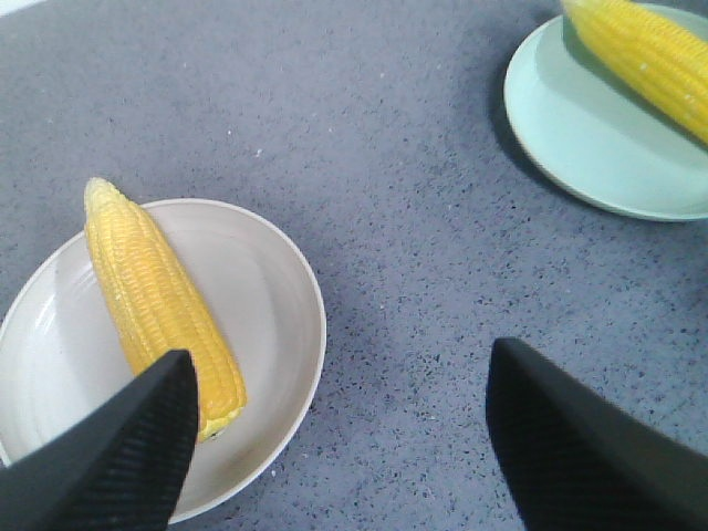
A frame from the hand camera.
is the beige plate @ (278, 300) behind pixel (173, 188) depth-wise no
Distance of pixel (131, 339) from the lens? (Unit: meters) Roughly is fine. 0.30 m
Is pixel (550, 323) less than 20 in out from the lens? yes
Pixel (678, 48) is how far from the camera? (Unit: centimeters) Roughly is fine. 37 cm
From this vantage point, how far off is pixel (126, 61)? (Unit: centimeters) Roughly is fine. 48 cm
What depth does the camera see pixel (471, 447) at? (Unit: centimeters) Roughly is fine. 30 cm
